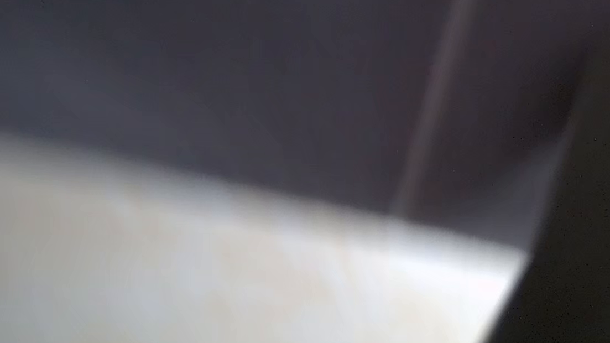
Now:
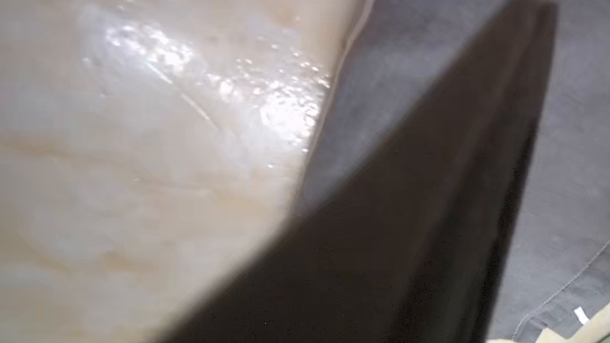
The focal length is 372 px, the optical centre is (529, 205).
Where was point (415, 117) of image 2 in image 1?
moved
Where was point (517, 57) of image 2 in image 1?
moved
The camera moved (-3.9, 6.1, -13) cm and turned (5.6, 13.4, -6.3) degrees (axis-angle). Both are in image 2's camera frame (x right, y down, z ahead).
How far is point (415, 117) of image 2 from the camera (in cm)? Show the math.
In image 1: it moved, so can't triangulate
Depth ≈ 6.6 cm
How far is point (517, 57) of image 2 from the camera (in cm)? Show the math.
In image 1: it moved, so can't triangulate
Depth ≈ 7.4 cm
